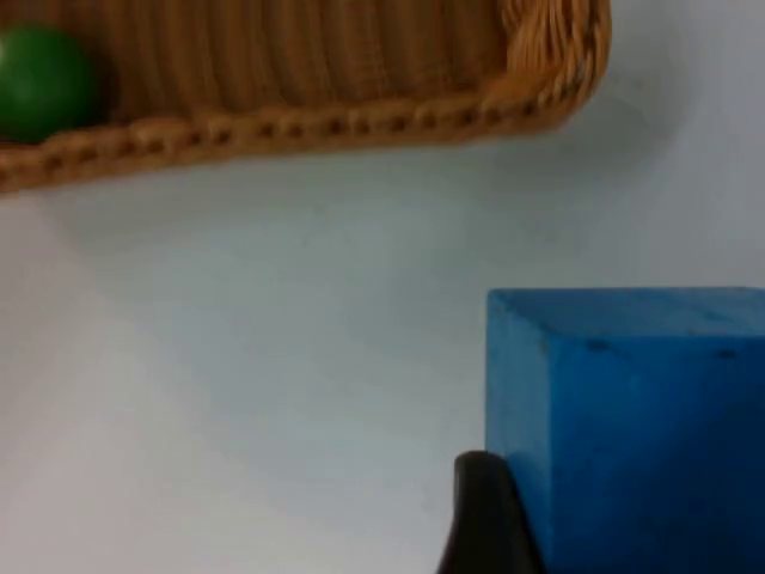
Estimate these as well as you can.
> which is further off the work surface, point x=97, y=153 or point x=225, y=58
point x=97, y=153
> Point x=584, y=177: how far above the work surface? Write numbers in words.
zero centimetres
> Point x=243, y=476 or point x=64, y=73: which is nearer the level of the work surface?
point x=243, y=476
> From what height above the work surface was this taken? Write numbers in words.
thirty-one centimetres
